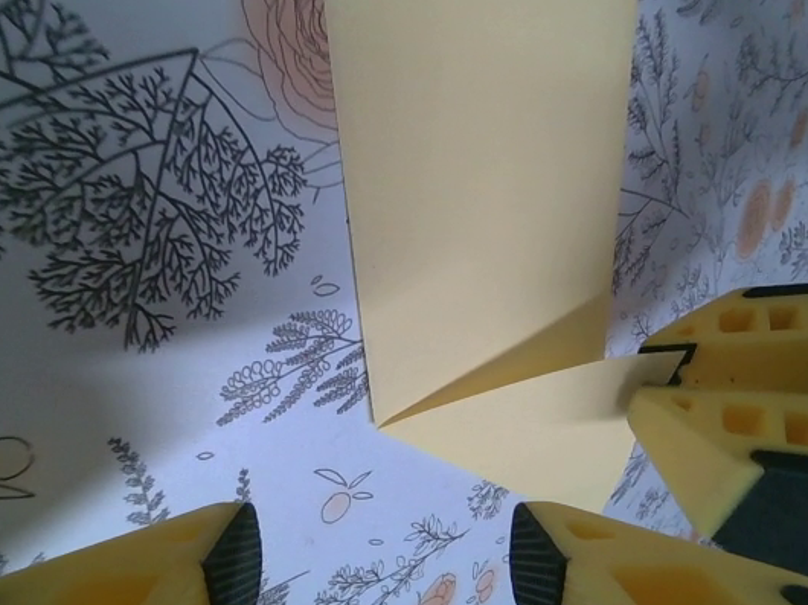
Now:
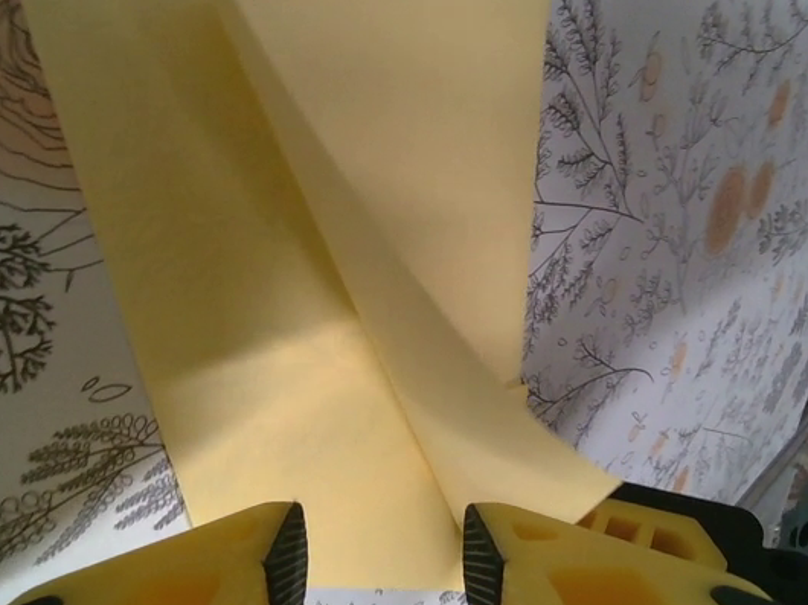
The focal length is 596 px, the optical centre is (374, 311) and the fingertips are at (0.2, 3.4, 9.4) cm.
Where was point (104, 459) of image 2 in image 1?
[315, 344]
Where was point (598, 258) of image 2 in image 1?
[654, 244]
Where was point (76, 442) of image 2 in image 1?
[302, 326]
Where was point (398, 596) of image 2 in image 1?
[491, 524]
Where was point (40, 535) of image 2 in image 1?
[269, 398]
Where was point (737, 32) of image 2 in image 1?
[766, 61]
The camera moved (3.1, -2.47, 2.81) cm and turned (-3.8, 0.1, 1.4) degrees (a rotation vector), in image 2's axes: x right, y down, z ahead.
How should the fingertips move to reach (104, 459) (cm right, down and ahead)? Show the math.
Same point in image 1: (315, 344)
Lens distortion: small
Corrected for the turn = (315, 344) rotated by (3.8, -0.1, -1.4) degrees = (314, 306)
Disparity in x = 314 - 104 = 210 px
Pixels from centre = 314 - 374 = -60 px
Depth = (focal length · move right - pixels from centre · move ahead) / disparity = (596 · 3.1 - (-60) · 2.81) / 210 = (1847.6 - (-168.6)) / 210 = 2016.2 / 210 = 9.6 cm
Right of the camera = (x - centre x) · depth / focal length = (104 - 374) · 9.6 / 596 = -4.3 cm
Down from the camera = (y - centre y) · depth / focal length = (459 - 311) · 9.6 / 596 = 2.4 cm
From the fingertips = (right, down, depth) - fingertips = (-4.3, 2.4, 9.6) - (0.2, 3.4, 9.4) = (-4.5, -1.0, 0.2) cm
Between the fingers? maybe
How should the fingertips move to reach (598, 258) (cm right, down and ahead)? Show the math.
Same point in image 1: (654, 244)
Lens distortion: small
Corrected for the turn = (654, 244) rotated by (3.8, -0.1, -1.4) degrees = (653, 197)
Disparity in y = 197 - 258 = -61 px
Pixels from centre = 197 - 311 = -114 px
Depth = (focal length · move down - pixels from centre · move ahead) / disparity = (596 · (-2.47) - (-114) · 2.81) / (-61) = (-1472.12 - (-320.34)) / (-61) = -1151.78 / (-61) = 18.9 cm
Right of the camera = (x - centre x) · depth / focal length = (598 - 374) · 18.9 / 596 = 7.1 cm
Down from the camera = (y - centre y) · depth / focal length = (258 - 311) · 18.9 / 596 = -1.7 cm
From the fingertips = (right, down, depth) - fingertips = (7.1, -1.7, 18.9) - (0.2, 3.4, 9.4) = (6.9, -5.1, 9.5) cm
Between the fingers? no
